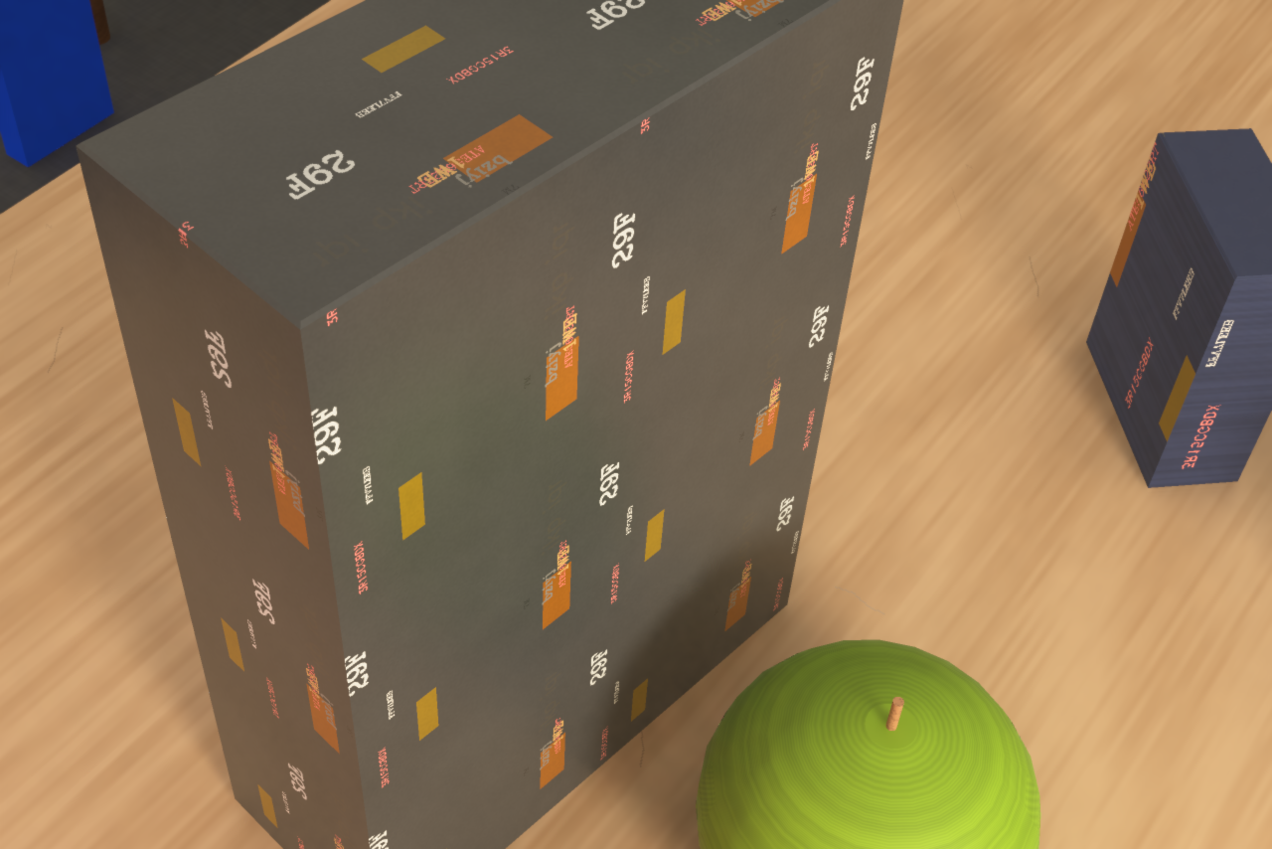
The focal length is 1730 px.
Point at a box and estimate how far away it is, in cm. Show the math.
Location: (1192, 309)
Endpoints: (1179, 132), (1179, 485)
Size in the image = 485 − 132 = 353 px
Physical size ≈ 10.9 cm
Distance from the camera = focal length × physical size / size in the image = 1730 × 10.9 / 353 = 53.4 cm
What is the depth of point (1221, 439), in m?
0.530
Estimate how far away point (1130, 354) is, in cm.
55.0
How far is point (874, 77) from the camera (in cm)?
36.1
